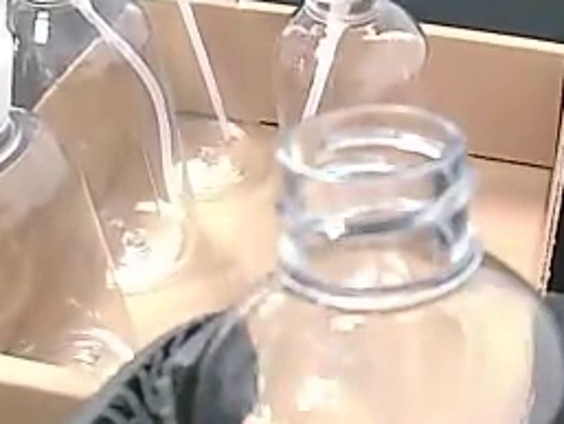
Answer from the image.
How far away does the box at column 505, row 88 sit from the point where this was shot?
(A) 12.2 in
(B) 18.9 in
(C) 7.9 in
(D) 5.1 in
(A) 12.2 in
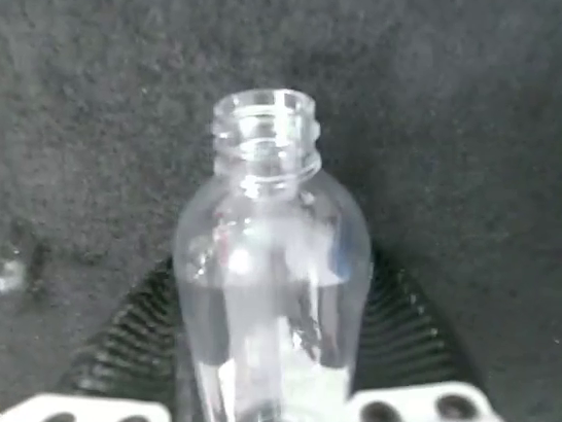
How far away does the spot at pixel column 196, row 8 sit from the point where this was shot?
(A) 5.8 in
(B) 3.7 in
(B) 3.7 in
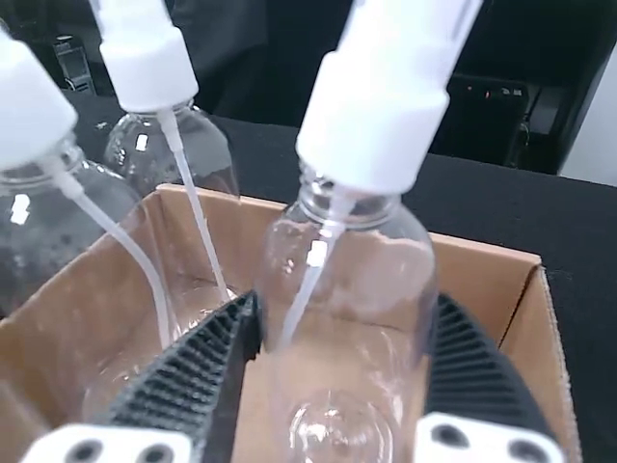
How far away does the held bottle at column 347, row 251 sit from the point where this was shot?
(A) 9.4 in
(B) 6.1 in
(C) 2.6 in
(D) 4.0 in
(D) 4.0 in
